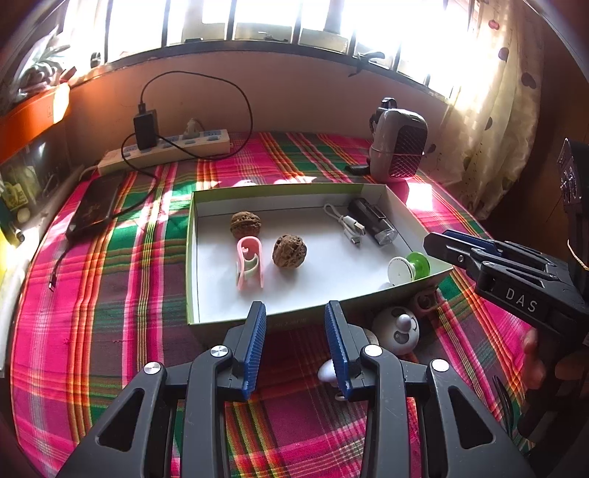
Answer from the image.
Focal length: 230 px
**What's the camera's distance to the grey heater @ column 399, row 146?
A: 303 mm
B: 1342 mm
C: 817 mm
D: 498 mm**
A

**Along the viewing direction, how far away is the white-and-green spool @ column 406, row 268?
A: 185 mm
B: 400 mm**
A

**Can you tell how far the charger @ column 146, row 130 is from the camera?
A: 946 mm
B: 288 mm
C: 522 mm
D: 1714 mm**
B

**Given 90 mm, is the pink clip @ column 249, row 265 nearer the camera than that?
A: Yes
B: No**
B

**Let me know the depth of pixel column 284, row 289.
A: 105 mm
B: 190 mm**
B

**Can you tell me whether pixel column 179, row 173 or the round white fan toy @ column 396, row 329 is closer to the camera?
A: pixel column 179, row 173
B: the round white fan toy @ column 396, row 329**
B

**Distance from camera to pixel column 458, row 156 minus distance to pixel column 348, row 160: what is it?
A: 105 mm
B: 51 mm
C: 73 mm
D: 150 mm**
D

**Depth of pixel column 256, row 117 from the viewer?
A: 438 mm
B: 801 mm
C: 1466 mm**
A

